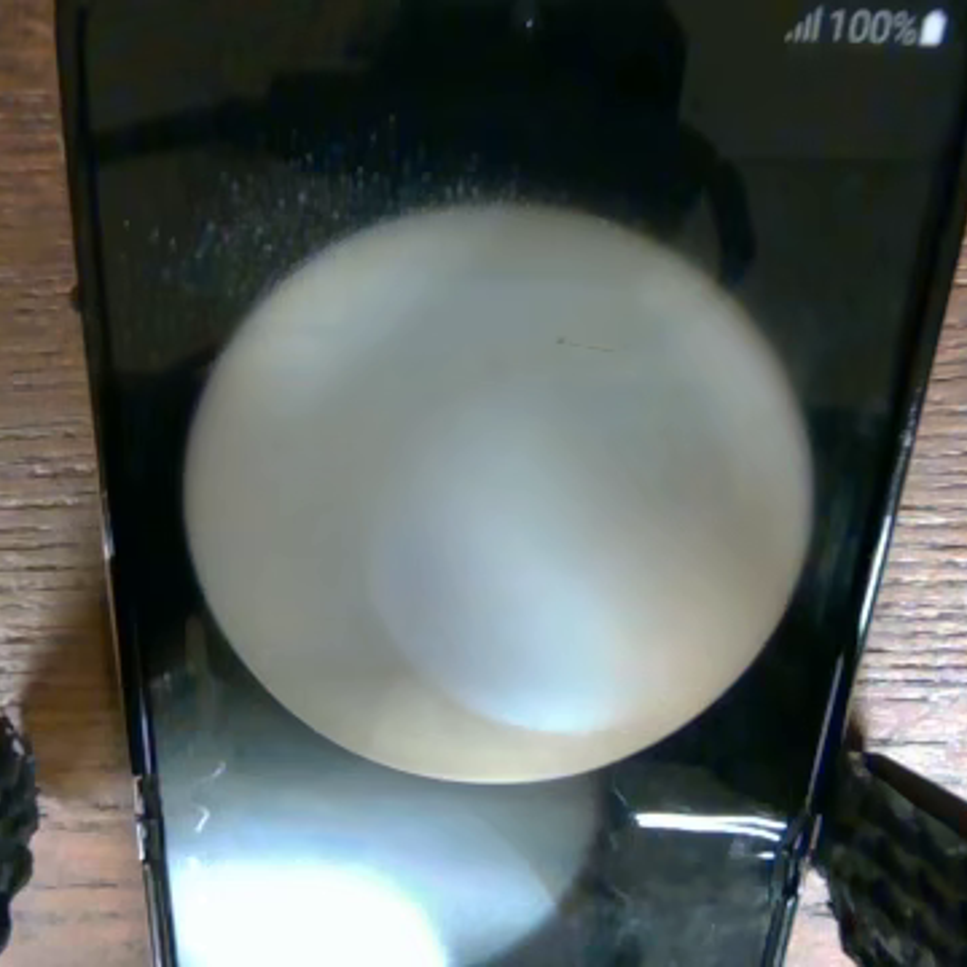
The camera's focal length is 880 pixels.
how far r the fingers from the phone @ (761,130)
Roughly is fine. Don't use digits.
seven centimetres
